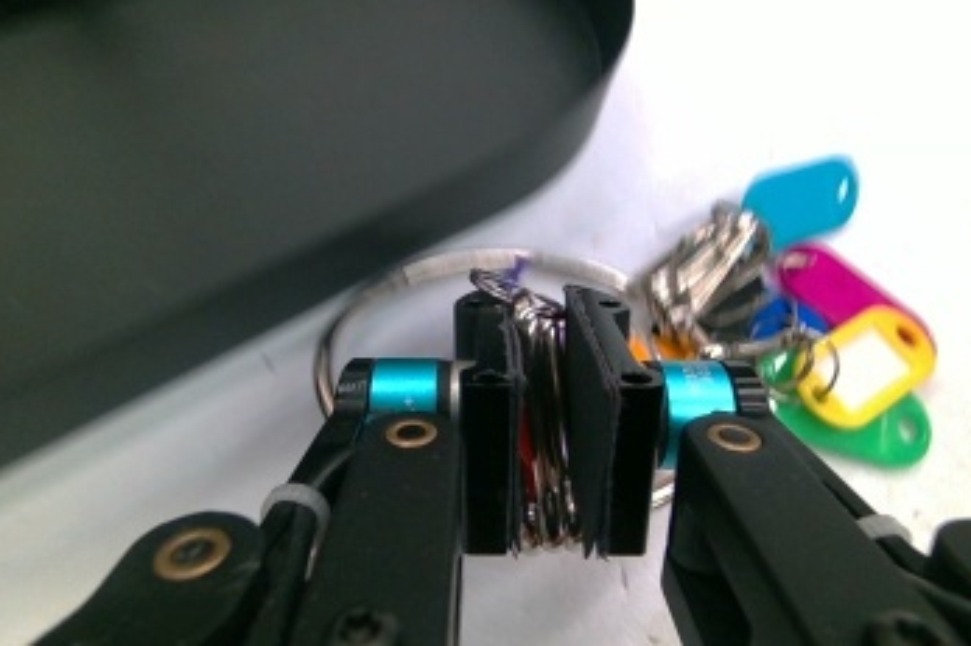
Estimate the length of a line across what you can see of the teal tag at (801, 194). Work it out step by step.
Real size ≈ 2.2 cm
Edge pixels: (791, 166), (816, 237)
Apparent size = √((816 - 791)² + (237 - 166)²) = 75 px
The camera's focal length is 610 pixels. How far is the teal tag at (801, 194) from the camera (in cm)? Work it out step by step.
Depth = focal length · real size / apparent size = 610 · 2.2 / 75 = 17.9 cm
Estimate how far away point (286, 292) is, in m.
0.14
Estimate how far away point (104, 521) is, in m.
0.13
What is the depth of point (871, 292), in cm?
16.7
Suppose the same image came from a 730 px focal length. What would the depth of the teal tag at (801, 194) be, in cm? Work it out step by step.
Depth = focal length · real size / apparent size = 730 · 2.2 / 75 = 21.4 cm
